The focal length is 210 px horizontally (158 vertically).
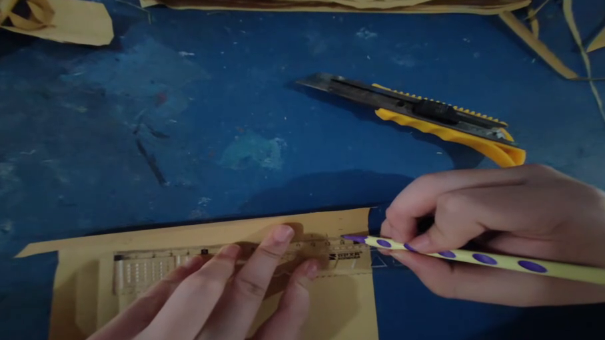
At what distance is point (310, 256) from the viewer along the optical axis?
139mm

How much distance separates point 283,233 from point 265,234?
1.4 cm

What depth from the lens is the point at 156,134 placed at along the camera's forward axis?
137 millimetres

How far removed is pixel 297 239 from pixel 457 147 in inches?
5.90

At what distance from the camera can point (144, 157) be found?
0.134m

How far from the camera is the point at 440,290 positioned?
102mm

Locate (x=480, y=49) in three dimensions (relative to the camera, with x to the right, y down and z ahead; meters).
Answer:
(0.138, -0.124, 0.176)

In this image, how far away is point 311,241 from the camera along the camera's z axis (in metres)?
0.141

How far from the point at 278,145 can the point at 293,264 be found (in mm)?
107

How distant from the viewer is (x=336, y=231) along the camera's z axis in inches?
5.68

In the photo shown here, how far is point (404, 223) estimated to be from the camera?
113 mm

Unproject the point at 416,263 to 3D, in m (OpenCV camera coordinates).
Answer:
(0.060, 0.066, 0.111)

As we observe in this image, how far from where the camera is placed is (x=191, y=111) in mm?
141

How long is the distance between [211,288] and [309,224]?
74 millimetres

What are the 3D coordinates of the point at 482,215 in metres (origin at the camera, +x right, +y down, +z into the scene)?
(0.071, 0.024, 0.085)

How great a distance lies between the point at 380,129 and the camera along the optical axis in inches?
6.19

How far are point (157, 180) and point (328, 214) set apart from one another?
0.116 meters
